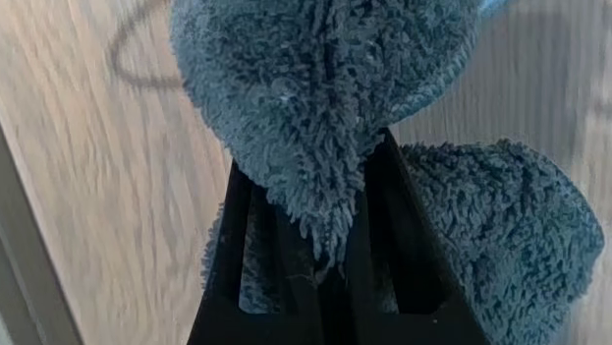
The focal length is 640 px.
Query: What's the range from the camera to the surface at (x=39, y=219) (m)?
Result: around 0.444 meters
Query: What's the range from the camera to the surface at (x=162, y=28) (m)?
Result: around 0.349 meters
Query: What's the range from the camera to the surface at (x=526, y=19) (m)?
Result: around 0.302 meters
